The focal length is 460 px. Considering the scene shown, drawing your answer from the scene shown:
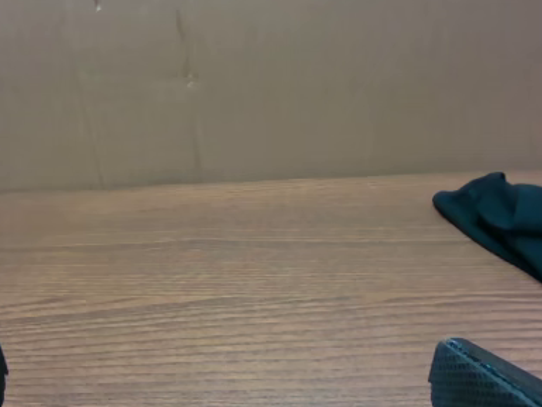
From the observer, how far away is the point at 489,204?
47.8 cm

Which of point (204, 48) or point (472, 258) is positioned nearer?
point (472, 258)

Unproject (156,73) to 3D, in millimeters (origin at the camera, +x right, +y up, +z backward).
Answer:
(-150, 170, -584)

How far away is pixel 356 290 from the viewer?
417 millimetres

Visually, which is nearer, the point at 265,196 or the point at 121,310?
the point at 121,310

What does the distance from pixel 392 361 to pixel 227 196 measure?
324 millimetres

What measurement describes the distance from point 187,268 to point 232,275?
48mm

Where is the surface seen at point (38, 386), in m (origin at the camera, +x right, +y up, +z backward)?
(-0.173, -0.137, -0.323)

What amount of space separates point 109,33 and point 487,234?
49.2 cm

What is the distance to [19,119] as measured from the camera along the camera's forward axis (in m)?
0.60

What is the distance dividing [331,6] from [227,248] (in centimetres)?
31.7

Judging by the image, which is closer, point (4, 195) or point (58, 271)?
point (58, 271)

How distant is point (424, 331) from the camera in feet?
1.21

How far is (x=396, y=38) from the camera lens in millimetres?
576

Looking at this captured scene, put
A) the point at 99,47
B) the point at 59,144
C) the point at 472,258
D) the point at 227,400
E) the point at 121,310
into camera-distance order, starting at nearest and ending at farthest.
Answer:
the point at 227,400
the point at 121,310
the point at 472,258
the point at 99,47
the point at 59,144

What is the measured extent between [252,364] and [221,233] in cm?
19.9

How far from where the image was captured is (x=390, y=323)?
1.243 feet

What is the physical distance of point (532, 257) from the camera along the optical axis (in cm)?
41.9

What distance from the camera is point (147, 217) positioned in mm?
560

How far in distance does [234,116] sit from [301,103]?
9.1cm

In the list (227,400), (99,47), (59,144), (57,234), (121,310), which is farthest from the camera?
(59,144)

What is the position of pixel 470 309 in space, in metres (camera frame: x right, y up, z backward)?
(0.160, -0.085, -0.391)

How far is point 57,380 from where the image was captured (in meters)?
0.33
